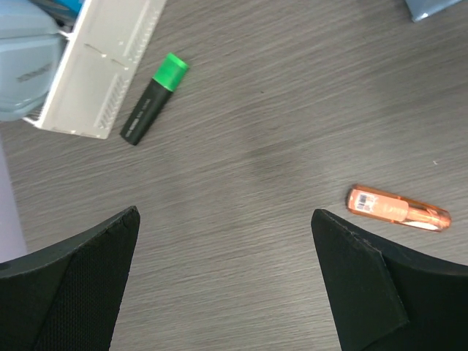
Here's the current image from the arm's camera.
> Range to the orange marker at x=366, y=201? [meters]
I'd say 0.256 meters.
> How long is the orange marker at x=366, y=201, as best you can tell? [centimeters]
8.7 centimeters.
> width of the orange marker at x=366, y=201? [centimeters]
About 2.3 centimeters across.
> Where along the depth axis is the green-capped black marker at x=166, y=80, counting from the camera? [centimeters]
Somewhere near 29.6 centimeters.
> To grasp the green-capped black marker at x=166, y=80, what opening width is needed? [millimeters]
About 25 millimeters, judging by the image.
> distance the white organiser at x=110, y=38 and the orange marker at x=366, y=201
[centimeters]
I'd say 28.1 centimeters.
